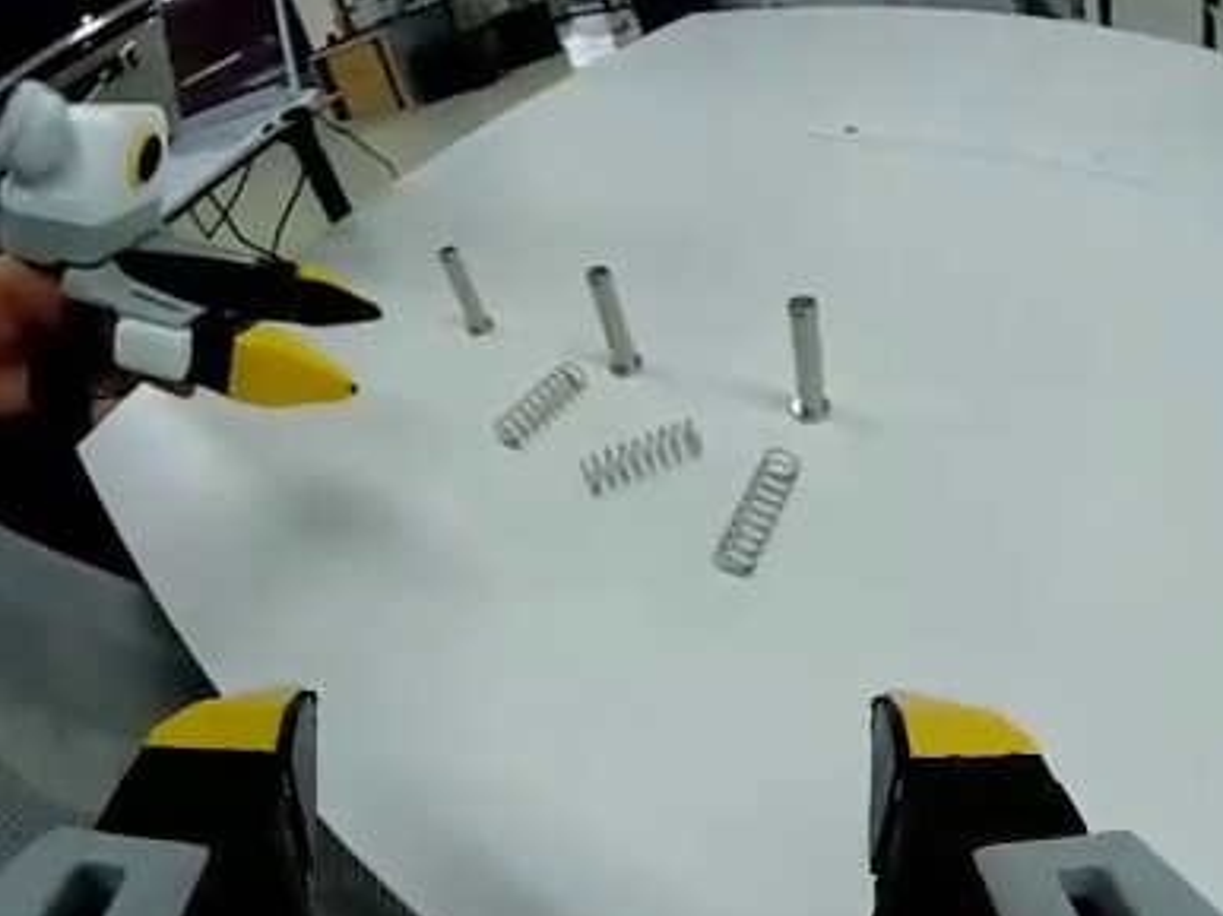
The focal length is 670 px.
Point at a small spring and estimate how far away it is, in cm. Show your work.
Pixel: (559, 391)
Endpoints: (501, 441), (581, 369)
Size in the image = √((581 − 501)² + (441 − 369)²) = 108 px
Actual size ≈ 5.8 cm
Depth = focal length × actual size ÷ size in the image = 670 × 5.8 ÷ 108 = 36.0 cm
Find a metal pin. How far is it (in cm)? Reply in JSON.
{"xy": [628, 359], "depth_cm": 33.9}
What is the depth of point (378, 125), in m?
4.55
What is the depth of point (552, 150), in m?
0.65
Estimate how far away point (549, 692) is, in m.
0.22
